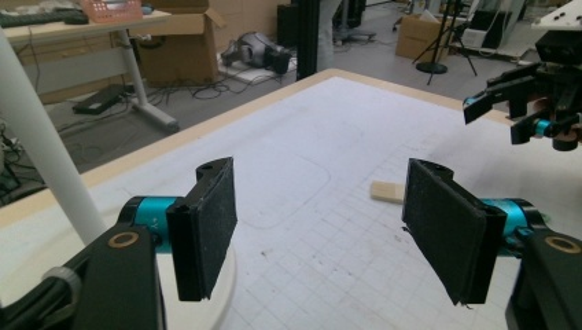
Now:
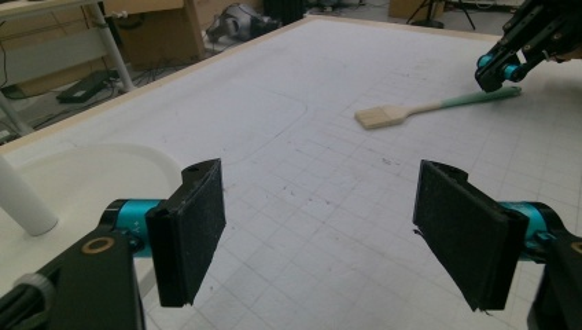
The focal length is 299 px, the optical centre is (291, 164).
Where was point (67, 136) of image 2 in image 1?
[122, 184]
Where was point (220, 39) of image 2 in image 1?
[234, 63]
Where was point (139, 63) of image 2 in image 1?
[154, 81]
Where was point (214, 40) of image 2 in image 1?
[228, 64]
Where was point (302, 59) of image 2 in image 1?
[324, 122]
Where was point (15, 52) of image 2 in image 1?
[43, 66]
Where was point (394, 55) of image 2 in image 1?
[405, 126]
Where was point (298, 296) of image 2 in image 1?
out of view
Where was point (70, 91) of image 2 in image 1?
[86, 102]
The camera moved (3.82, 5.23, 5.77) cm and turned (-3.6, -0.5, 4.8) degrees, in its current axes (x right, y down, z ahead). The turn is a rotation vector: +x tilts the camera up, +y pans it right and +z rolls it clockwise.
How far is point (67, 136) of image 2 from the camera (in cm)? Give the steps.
In image 1: (122, 184)
Lens distortion: small
Without the rotation = (122, 184) rotated by (3.6, 0.5, -4.8) degrees = (127, 179)
Disparity in x = 127 − 67 = 60 px
Pixels from centre = 127 − 291 = -164 px
Depth = (focal length × move right − pixels from centre × move ahead) ÷ disparity = (299 × 3.82 − (-164) × 5.77) ÷ 60 = (1142.18 − (-946.28)) ÷ 60 = 2088.46 ÷ 60 = 34.8 cm
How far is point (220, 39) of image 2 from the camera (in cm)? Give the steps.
In image 1: (234, 63)
Lens distortion: small
Without the rotation = (234, 63) rotated by (3.6, 0.5, -4.8) degrees = (226, 47)
Disparity in y = 47 − 39 = 8 px, too small to triangulate
Estimated depth ≈ 253.5 cm
